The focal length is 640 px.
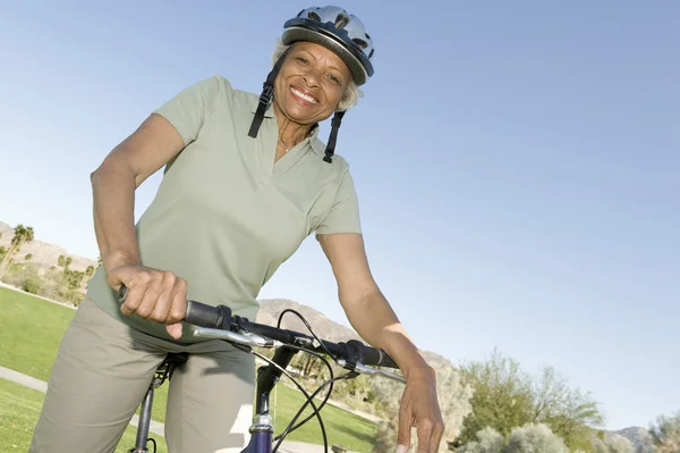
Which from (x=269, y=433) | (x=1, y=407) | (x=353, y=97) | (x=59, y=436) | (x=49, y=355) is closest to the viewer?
(x=269, y=433)

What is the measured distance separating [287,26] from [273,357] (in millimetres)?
1559

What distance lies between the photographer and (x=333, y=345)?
6.69 feet

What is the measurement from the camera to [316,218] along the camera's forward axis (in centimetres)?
296

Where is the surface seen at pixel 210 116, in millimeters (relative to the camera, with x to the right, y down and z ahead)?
(-543, -460, 2699)

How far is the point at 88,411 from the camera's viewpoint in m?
2.58

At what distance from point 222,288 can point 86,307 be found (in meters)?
0.59

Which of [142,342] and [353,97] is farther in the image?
[353,97]

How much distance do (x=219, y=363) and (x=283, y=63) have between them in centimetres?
138

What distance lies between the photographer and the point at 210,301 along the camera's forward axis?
2.68 metres

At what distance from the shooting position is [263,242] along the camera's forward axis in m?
2.70

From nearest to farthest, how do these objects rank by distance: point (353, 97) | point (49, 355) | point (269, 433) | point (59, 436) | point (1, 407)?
point (269, 433) → point (59, 436) → point (353, 97) → point (1, 407) → point (49, 355)

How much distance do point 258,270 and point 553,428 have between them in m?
24.9

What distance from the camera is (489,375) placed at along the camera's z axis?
83.7ft

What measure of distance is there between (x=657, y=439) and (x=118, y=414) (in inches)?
735

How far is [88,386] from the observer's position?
2.59m

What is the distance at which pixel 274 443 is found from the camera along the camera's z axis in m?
2.17

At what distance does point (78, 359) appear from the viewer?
103 inches

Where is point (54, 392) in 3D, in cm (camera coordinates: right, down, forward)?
(-116, 67, 262)

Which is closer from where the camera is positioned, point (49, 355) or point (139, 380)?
point (139, 380)

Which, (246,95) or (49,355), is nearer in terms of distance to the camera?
(246,95)

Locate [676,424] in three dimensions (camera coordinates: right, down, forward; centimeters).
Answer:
(926, 543, 1777)

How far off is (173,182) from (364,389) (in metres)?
59.1
